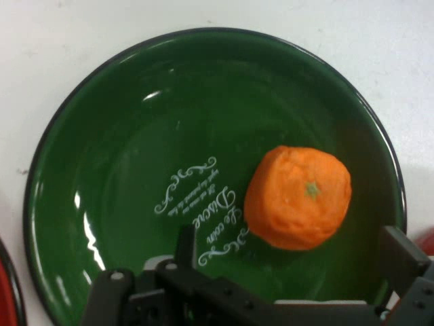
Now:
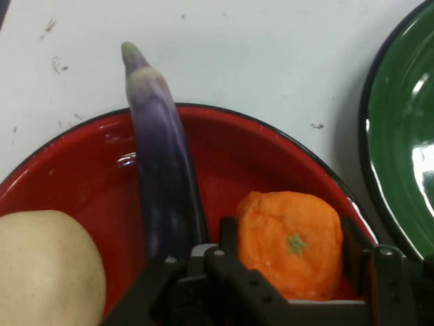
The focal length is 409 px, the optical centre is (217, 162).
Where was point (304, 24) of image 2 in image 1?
[26, 66]
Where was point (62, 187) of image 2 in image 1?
out of view
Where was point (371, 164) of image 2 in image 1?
[32, 221]
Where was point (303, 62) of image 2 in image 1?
[20, 107]
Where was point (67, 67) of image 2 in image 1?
out of view
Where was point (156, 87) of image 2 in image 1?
out of view
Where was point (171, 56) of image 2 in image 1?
out of view
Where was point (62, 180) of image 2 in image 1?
out of view
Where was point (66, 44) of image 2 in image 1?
out of view
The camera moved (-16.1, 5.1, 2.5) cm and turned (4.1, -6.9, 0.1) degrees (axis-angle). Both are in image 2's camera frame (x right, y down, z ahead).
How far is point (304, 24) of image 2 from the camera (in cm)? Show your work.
Match in image 1: (26, 66)
Lens distortion: small
Corrected for the turn = (26, 66) rotated by (-4.1, 6.9, -0.1) degrees = (85, 100)
Disparity in x = 85 - 304 = -219 px
Pixels from centre = 85 - 217 = -132 px
Depth = (focal length × move right - pixels from centre × move ahead) / disparity = (409 × (-16.1) - (-132) × 2.5) / (-219) = (-6584.9 - (-330)) / (-219) = -6254.9 / (-219) = 28.6 cm
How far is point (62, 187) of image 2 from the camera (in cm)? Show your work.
Match in image 1: out of view, so can't triangulate
Depth ≈ 25.9 cm
